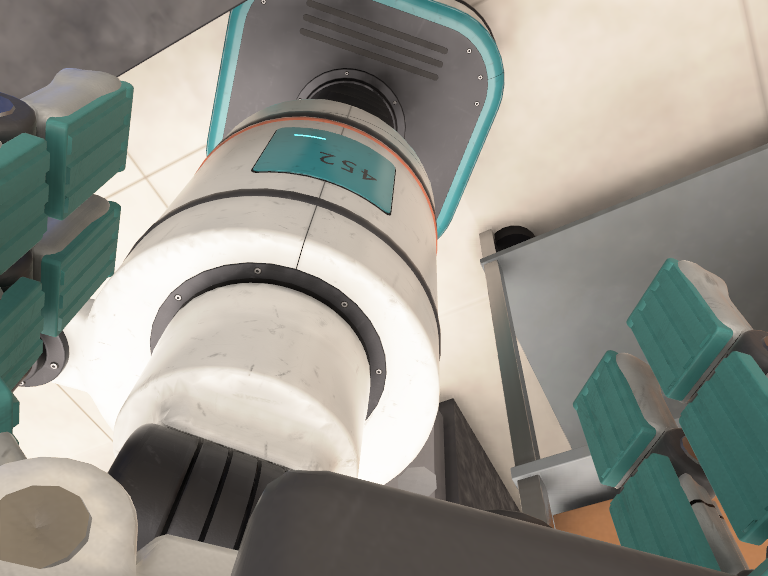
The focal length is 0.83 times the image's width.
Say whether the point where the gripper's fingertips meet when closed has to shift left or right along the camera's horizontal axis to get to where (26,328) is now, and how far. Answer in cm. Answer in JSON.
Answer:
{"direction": "left", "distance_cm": 6.4}

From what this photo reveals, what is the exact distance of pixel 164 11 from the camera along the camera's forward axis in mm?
488

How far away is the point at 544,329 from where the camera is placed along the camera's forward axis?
4.503 ft

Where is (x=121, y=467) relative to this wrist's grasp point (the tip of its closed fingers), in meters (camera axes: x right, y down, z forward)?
(-0.127, 0.093, 0.161)

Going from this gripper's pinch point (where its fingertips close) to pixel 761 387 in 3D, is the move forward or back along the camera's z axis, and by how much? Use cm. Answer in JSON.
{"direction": "back", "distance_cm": 4.2}

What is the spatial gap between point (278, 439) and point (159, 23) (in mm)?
335

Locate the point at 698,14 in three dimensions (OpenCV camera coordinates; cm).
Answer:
(57.1, -49.6, 115.9)

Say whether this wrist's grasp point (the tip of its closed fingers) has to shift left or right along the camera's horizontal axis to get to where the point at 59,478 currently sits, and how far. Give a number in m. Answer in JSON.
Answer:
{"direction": "left", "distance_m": 0.027}

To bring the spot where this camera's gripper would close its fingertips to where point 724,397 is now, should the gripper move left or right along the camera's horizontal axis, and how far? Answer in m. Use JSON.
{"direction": "right", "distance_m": 0.062}

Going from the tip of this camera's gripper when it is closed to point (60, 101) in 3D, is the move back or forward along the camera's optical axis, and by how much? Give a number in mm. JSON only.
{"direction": "back", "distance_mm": 39}

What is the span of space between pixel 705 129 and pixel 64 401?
5.620 feet

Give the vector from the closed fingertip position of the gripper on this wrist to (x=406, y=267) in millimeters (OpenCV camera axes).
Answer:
(18, -11, 364)

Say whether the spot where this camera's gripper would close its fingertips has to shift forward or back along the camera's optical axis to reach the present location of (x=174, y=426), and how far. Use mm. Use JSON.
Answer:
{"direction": "forward", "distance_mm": 206}

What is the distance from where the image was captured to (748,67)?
3.943ft

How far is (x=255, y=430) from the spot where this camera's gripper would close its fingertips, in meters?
0.251

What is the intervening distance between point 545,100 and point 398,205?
2.592 ft

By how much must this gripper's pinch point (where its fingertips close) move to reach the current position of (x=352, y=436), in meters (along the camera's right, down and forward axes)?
(-0.019, 0.099, 0.252)

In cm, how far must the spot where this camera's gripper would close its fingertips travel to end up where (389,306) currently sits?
31.8

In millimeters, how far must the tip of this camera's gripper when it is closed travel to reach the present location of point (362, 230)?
350

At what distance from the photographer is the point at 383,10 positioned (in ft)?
3.278
